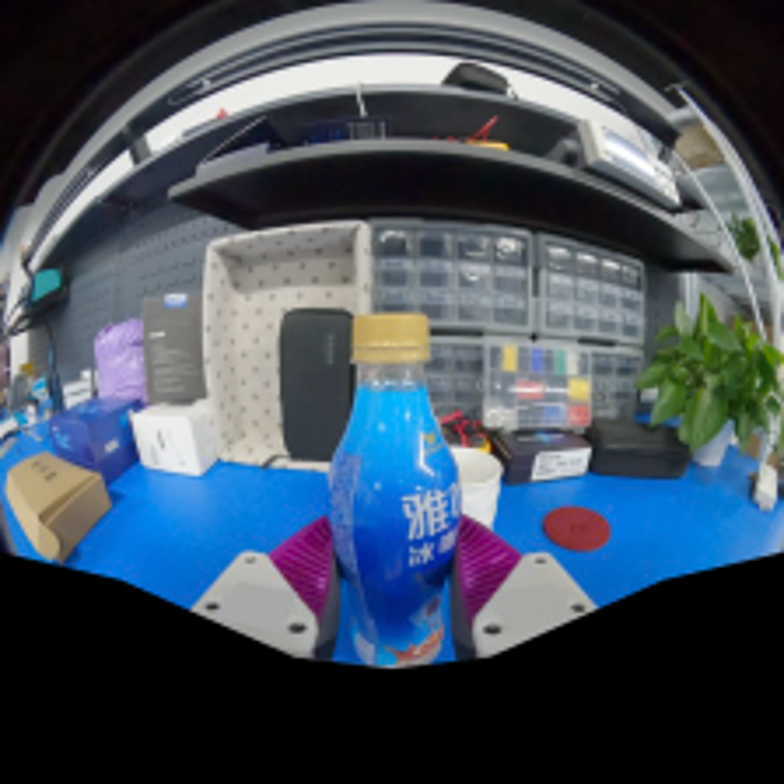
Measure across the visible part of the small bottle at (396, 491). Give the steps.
True span ≈ 4.3 cm
Opposite edges: (330, 491), (456, 491)
Apparent span = 456 - 330 = 126 px
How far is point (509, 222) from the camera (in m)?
0.549
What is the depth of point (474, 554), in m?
0.101
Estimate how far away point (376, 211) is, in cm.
55.2
